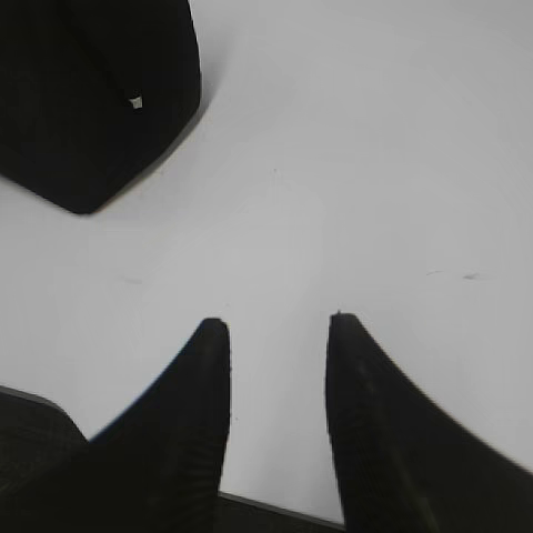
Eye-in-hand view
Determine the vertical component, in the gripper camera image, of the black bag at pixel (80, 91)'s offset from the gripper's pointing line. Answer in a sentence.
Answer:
Go 1.8 centimeters up.
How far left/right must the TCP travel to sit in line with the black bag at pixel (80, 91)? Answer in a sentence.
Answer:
That's 12.3 centimeters to the left.
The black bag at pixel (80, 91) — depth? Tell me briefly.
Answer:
34.9 centimeters or so.
